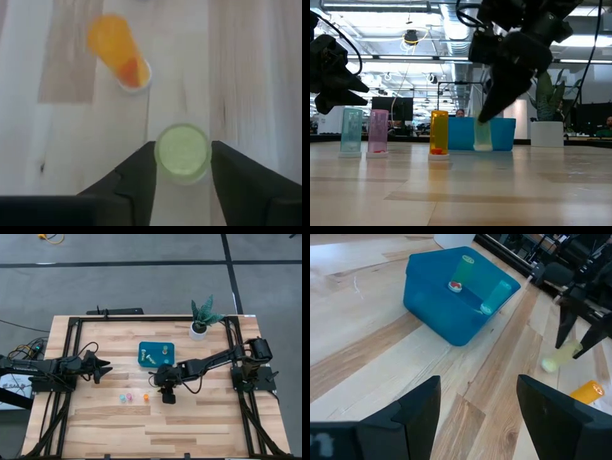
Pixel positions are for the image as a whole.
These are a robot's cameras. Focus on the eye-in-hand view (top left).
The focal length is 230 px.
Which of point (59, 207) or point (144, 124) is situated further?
point (144, 124)

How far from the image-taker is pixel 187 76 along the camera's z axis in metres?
0.168

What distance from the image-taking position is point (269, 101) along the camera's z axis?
0.154m

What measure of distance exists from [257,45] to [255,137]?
68mm

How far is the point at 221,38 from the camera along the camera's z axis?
0.557 ft

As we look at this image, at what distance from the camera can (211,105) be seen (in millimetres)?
160

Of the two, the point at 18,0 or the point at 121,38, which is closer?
the point at 121,38

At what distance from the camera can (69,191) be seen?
164mm

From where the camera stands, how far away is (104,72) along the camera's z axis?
180 mm

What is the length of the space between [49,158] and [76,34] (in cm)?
10.2

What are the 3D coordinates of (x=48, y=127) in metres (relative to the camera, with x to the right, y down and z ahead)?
(-0.078, 0.011, 0.178)

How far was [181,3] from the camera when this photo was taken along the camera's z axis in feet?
0.597

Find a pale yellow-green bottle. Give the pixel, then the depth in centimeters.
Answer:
(182,151), 9.2 centimeters

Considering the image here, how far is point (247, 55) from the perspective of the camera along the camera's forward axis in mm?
164

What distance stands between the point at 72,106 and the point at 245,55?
135 millimetres

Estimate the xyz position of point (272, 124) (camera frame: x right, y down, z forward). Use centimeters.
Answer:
(8.2, 0.8, 15.1)

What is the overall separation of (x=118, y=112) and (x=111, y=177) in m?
0.103

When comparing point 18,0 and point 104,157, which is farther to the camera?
point 18,0
